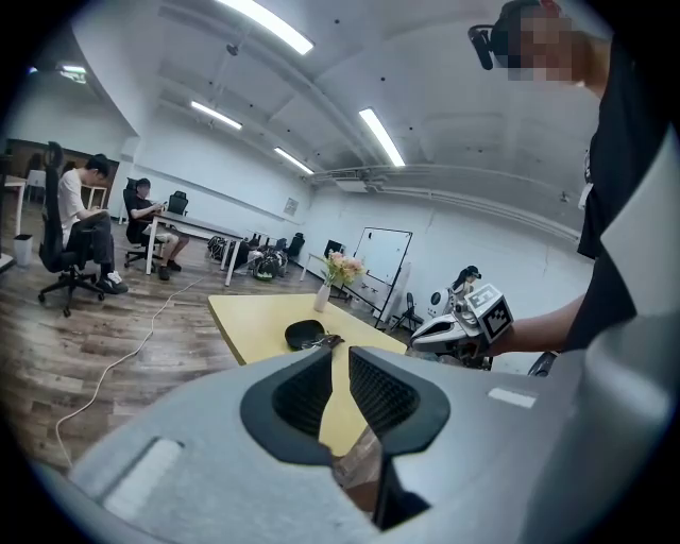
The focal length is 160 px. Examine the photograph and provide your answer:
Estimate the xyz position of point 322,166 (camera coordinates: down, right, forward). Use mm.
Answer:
(-3249, -547, 4528)

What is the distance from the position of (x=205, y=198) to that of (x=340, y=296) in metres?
4.74

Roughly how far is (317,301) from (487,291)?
66.7 centimetres

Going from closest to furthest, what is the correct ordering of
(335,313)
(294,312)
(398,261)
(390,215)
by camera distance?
(294,312)
(335,313)
(398,261)
(390,215)

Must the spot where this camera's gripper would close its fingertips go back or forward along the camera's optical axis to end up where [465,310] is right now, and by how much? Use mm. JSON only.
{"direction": "forward", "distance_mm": 154}

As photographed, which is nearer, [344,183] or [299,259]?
[344,183]

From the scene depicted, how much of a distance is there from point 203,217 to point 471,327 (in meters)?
5.68

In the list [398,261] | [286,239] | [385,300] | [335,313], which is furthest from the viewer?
[286,239]

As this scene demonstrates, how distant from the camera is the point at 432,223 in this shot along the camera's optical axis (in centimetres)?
328.7

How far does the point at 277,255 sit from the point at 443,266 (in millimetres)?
3912

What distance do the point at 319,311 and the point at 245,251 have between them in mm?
2739

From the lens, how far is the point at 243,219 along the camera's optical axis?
4.60 m

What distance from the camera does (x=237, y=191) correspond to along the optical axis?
13.656ft

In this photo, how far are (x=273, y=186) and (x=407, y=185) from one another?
426.2cm

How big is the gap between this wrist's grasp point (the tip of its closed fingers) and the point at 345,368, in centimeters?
39.9

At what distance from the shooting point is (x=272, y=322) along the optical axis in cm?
52.8

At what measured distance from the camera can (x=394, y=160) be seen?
2467mm

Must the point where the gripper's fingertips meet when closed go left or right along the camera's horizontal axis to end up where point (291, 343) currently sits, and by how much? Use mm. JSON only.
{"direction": "left", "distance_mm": 147}

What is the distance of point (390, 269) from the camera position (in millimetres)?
2624

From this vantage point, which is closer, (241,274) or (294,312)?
(294,312)

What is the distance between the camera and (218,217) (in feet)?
13.19

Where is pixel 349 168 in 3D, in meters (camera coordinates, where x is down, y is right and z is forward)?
(-2.569, 0.233, 3.680)

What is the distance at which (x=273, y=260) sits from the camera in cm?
334.4

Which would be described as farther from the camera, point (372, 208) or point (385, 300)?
point (372, 208)

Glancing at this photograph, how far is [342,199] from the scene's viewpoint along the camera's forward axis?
519.2cm

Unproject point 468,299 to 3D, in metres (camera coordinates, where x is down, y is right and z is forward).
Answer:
(0.061, 0.261, 0.273)

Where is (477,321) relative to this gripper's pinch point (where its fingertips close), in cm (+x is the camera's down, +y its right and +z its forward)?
(3.8, 23.2, 11.1)
